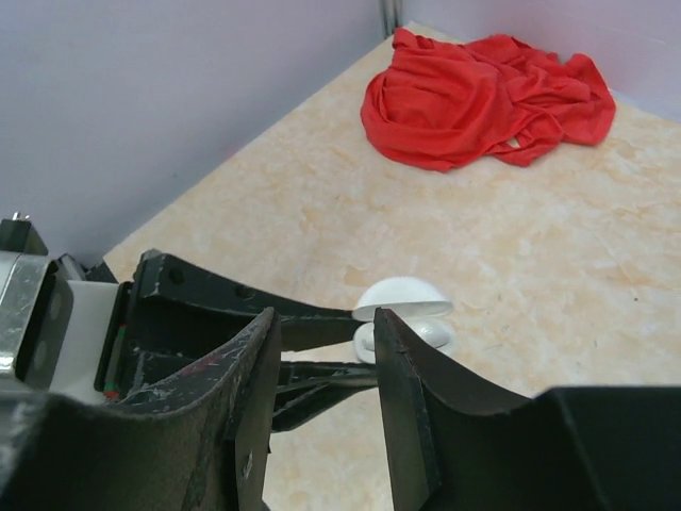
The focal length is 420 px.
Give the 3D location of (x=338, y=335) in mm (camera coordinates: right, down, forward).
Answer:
(-1, 41, 224)

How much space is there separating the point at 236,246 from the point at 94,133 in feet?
0.852

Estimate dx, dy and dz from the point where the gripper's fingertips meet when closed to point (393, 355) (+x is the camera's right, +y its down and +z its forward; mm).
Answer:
(17, 3, -47)

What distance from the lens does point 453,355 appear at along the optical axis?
0.461m

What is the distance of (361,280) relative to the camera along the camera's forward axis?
0.533 m

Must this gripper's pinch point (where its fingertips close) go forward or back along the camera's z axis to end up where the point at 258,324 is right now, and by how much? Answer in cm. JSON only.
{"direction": "back", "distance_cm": 2.6}

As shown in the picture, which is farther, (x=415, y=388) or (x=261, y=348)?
(x=261, y=348)

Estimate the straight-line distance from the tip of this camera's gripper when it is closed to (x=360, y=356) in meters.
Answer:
0.057

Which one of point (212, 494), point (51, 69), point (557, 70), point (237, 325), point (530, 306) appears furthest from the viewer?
point (557, 70)

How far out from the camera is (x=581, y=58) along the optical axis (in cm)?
60.6

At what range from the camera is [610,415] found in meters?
0.033

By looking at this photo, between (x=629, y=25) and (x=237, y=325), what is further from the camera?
(x=629, y=25)

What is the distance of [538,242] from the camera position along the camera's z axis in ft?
1.674

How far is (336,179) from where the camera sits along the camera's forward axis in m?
0.630

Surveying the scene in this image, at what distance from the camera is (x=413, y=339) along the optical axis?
0.109m

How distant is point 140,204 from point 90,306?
59.1cm

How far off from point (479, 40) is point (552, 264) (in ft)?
1.356

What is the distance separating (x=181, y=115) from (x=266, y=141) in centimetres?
13.9

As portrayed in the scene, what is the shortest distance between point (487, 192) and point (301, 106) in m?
0.365

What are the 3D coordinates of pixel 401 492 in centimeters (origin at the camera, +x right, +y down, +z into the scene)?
(1.4, 5.2, 9.1)

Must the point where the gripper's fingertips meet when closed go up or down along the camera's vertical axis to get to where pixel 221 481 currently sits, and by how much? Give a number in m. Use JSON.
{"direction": "down", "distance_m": 0.017}

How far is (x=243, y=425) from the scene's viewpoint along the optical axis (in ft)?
0.268

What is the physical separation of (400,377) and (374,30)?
0.877 m

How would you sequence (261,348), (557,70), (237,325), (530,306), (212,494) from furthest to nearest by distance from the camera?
1. (557,70)
2. (530,306)
3. (237,325)
4. (261,348)
5. (212,494)

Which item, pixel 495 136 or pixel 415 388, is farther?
pixel 495 136

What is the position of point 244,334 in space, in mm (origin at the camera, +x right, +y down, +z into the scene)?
(-26, 21, 113)

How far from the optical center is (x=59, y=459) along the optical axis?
32 millimetres
